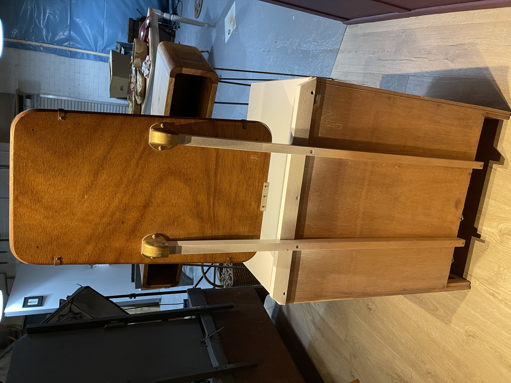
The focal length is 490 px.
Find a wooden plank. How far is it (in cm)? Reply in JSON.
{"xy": [317, 152], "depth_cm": 161.3}
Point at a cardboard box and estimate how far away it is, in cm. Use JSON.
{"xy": [119, 74], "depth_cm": 418.0}
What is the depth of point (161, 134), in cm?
148.7
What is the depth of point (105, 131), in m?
1.495
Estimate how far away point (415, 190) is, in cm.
175.5
